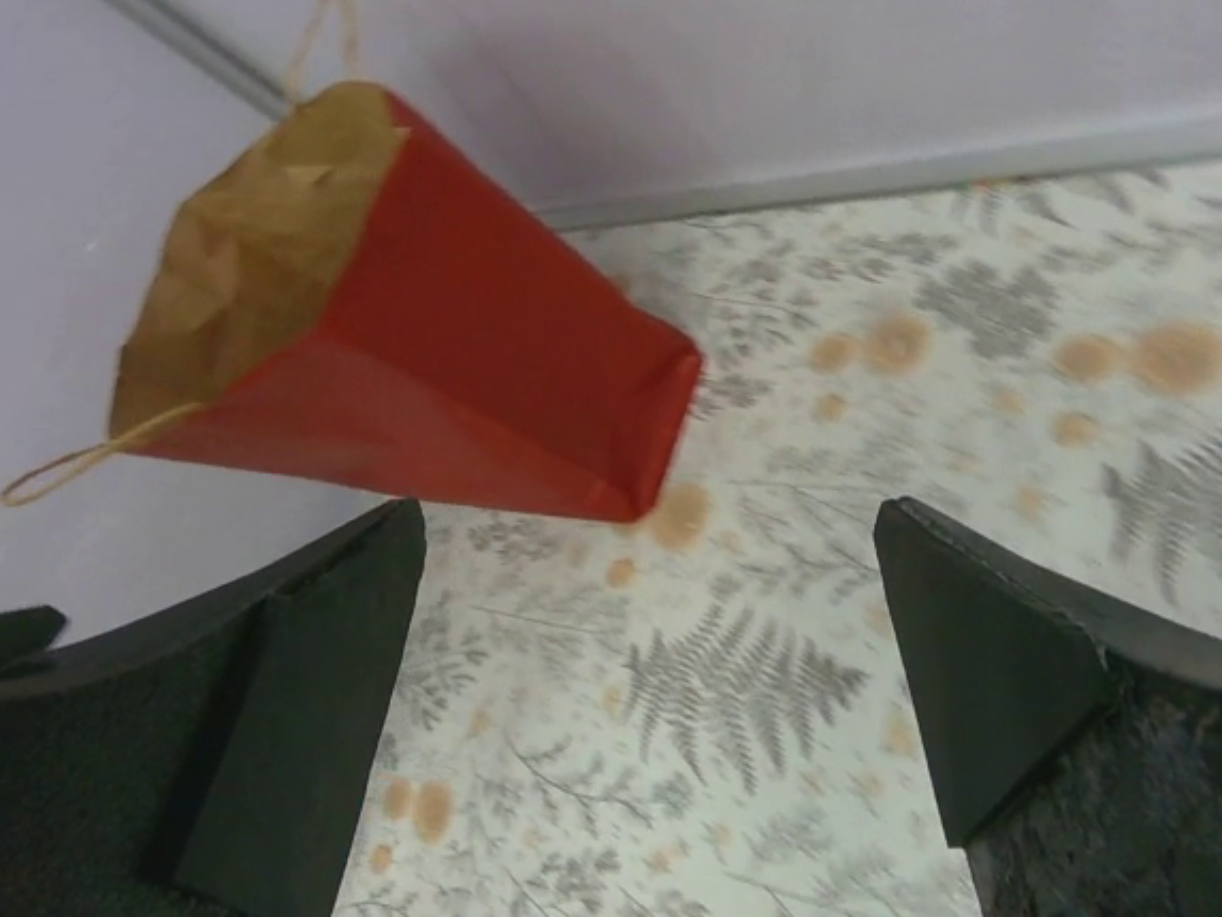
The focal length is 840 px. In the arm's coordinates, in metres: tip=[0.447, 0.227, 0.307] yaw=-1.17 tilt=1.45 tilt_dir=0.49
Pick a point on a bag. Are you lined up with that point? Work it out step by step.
Bag: at (363, 320)
Spot straight below the gripper: (1074, 754)
Error right in the picture ~ -0.217 m
Error up in the picture ~ 0.182 m
Picture right, in the arm's axes = (cos(yaw), sin(yaw)) = (cos(-1.17), sin(-1.17)) = (0.390, -0.921)
Picture up, in the arm's axes = (-sin(yaw), cos(yaw)) = (0.921, 0.390)
Move = error right * picture right + error up * picture up = -0.217 * (0.390, -0.921) + 0.182 * (0.921, 0.390) = (0.083, 0.271) m
Target = tip + move = (0.447, 0.227) + (0.083, 0.271) = (0.530, 0.498) m
Length of the move = sqrt(0.083**2 + 0.271**2) = 0.283 m
Lined up (within 0.02 m)? 0.283 >= 0.02, so no
